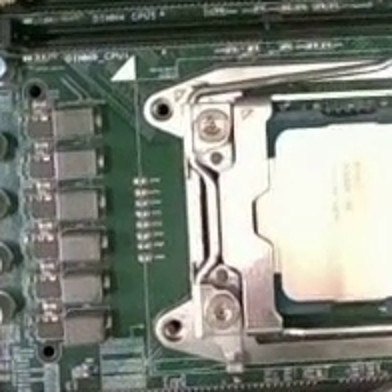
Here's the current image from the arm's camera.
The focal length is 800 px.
Pixel (121, 318) appears at a camera distance of 20.7 cm.
Pixel (50, 141) is at a depth of 20.3 cm.
The camera is separated from pixel (250, 53) by 19.9 cm.
Pixel (265, 141) appears at a camera distance of 19.5 cm.
